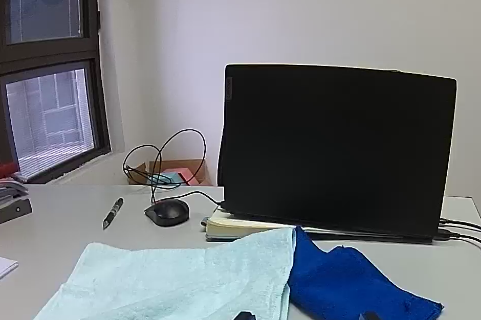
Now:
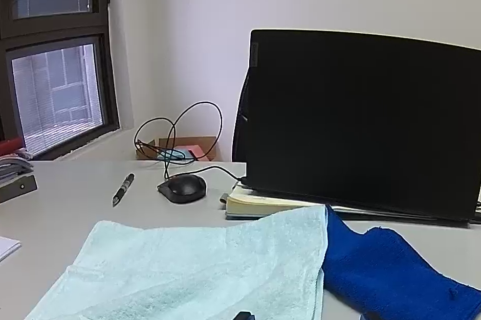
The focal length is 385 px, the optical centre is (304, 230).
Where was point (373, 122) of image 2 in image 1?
[338, 149]
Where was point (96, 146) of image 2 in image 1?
[88, 169]
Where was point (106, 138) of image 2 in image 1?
[97, 162]
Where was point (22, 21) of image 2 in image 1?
[15, 46]
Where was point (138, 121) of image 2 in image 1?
[127, 145]
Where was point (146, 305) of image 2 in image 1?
[131, 318]
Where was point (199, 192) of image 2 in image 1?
[183, 216]
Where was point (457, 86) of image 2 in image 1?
[415, 111]
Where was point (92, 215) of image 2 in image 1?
[83, 238]
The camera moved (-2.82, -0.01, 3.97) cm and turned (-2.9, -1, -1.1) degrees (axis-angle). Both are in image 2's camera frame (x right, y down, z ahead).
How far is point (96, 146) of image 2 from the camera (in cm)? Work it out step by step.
In image 1: (88, 169)
Lens distortion: too large to triangulate
Estimated depth ~ 155.3 cm
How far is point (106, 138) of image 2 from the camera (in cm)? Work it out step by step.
In image 1: (97, 162)
Lens distortion: too large to triangulate
Estimated depth ~ 164.4 cm
